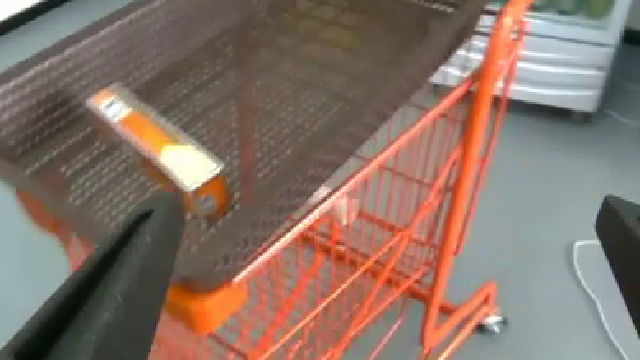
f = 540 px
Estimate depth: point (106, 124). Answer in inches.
The distance between the lens and point (106, 124) is 21.9 in.
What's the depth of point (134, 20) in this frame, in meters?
The camera is separated from point (134, 20) by 0.619 m.
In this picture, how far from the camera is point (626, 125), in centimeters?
Point (626, 125) is at a depth of 169.2 cm.
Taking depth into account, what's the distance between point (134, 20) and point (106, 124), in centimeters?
Point (106, 124) lies at a distance from point (134, 20) of about 13.6 cm.
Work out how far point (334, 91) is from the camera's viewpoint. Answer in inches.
The depth of point (334, 91) is 22.9 in.
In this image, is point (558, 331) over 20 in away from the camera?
Yes.
